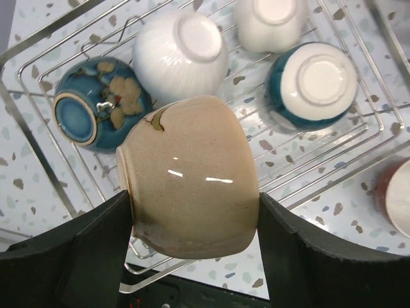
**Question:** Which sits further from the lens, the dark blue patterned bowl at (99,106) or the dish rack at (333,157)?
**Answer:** That's the dish rack.

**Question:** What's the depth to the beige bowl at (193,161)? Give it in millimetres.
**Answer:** Depth: 132 millimetres.

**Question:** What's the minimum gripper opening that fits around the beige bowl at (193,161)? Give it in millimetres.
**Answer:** It measures about 70 millimetres.

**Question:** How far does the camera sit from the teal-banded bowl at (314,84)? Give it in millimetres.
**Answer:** Its depth is about 285 millimetres.

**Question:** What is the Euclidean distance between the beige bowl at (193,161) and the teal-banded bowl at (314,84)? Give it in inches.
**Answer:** 8.5 inches

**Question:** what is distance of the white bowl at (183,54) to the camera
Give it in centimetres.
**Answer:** The camera is 25.6 centimetres from the white bowl at (183,54).

